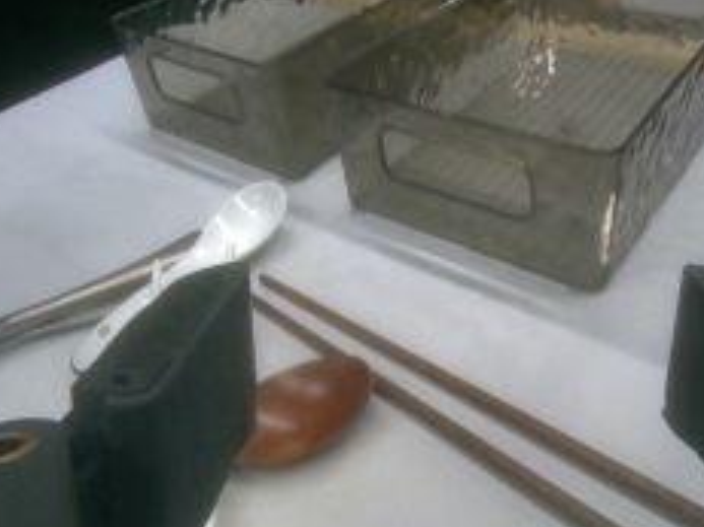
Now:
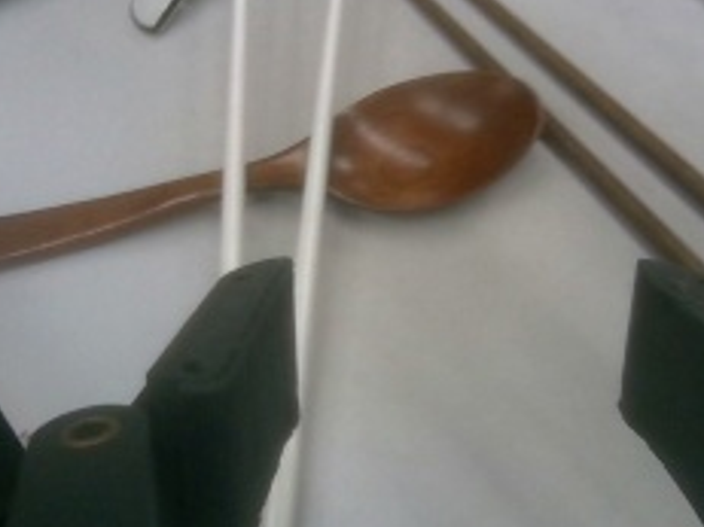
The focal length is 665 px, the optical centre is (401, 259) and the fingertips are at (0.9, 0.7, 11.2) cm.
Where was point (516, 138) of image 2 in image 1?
[356, 395]
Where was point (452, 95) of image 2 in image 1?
[306, 374]
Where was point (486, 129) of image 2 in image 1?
[332, 392]
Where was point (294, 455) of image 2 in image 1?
out of view
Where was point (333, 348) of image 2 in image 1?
out of view
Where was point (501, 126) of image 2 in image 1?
[343, 388]
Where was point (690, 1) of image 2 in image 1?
[471, 294]
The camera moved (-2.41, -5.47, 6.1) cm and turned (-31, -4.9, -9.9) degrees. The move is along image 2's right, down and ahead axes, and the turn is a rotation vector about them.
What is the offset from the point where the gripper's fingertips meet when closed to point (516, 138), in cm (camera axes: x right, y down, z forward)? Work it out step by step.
Match in image 1: (356, 395)
Lens distortion: small
Without the rotation = (356, 395) rotated by (31, 4.9, 9.9) degrees = (422, 21)
Shift in y = 21 − 138 = -117 px
Pixels from centre = 21 − 259 = -238 px
Depth = (focal length × move down − pixels from centre × move ahead) / shift = (665 × (-5.47) − (-238) × 6.1) / (-117) = (-3637.55 − (-1451.8)) / (-117) = -2185.75 / (-117) = 18.7 cm
Right of the camera = (x − centre x) × depth / focal length = (516 − 401) × 18.7 / 665 = 3.2 cm
Down from the camera = (y − centre y) × depth / focal length = (138 − 259) × 18.7 / 665 = -3.4 cm
From the fingertips = (right, down, depth) − fingertips = (3.2, -3.4, 18.7) − (0.9, 0.7, 11.2) = (2.3, -4.1, 7.5) cm
Between the fingers? no
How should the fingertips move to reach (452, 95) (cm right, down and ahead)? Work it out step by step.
Match in image 1: (306, 374)
Lens distortion: small
Without the rotation = (306, 374) rotated by (31, 4.9, 9.9) degrees = (374, -11)
Shift in y = -11 − 95 = -106 px
Pixels from centre = -11 − 259 = -270 px
Depth = (focal length × move down − pixels from centre × move ahead) / shift = (665 × (-5.47) − (-270) × 6.1) / (-106) = (-3637.55 − (-1647)) / (-106) = -1990.55 / (-106) = 18.8 cm
Right of the camera = (x − centre x) × depth / focal length = (452 − 401) × 18.8 / 665 = 1.4 cm
Down from the camera = (y − centre y) × depth / focal length = (95 − 259) × 18.8 / 665 = -4.6 cm
From the fingertips = (right, down, depth) − fingertips = (1.4, -4.6, 18.8) − (0.9, 0.7, 11.2) = (0.5, -5.3, 7.6) cm
Between the fingers? no
